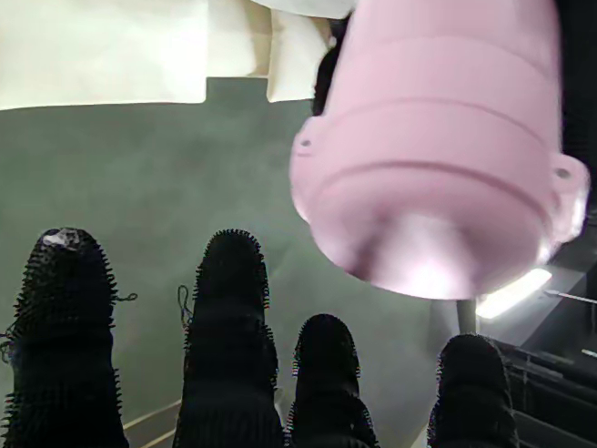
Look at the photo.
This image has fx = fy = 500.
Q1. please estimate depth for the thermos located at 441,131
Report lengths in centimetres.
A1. 11.0 centimetres.

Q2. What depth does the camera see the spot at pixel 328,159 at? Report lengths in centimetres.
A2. 12.6 centimetres.

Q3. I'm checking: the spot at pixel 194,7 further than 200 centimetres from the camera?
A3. No.

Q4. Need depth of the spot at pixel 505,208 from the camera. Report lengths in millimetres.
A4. 106 millimetres.

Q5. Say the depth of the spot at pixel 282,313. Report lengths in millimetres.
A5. 935 millimetres.

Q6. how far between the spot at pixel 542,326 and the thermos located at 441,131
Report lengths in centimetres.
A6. 409.7 centimetres.

